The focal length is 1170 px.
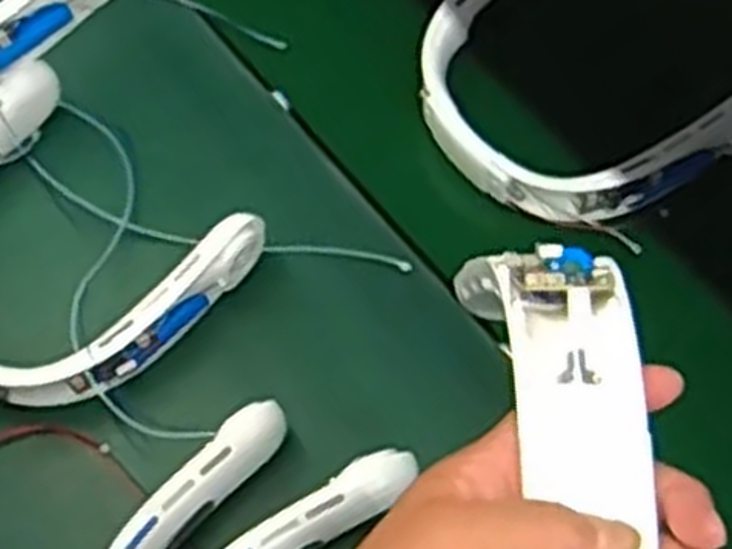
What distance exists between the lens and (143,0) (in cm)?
87.1

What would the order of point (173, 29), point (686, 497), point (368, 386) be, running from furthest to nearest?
point (173, 29) → point (368, 386) → point (686, 497)

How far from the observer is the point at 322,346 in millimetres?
788

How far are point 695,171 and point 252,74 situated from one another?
1.085 feet

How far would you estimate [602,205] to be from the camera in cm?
80.8

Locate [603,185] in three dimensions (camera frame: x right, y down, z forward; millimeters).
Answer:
(160, -60, 790)

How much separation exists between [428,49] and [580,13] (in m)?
0.137

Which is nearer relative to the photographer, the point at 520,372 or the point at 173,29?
the point at 520,372

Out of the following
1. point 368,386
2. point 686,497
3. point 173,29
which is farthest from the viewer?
point 173,29

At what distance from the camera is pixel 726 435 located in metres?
1.103

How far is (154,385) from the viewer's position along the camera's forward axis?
78.7cm

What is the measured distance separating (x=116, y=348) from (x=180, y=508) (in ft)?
0.380

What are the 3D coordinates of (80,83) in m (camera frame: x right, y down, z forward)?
(-0.213, -0.142, 0.868)

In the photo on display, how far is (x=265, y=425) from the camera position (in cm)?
70.9

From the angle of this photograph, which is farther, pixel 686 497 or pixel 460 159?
pixel 460 159

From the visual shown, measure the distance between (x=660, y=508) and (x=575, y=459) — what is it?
0.101 ft

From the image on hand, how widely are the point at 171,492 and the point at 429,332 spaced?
20.8cm

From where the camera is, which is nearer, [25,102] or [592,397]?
[592,397]

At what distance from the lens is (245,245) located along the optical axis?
0.763 m

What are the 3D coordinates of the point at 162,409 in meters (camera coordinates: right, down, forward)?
(-0.137, 0.091, 0.781)

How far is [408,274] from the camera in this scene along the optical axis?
794mm

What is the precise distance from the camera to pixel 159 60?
0.876 m

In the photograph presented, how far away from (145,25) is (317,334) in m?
0.277
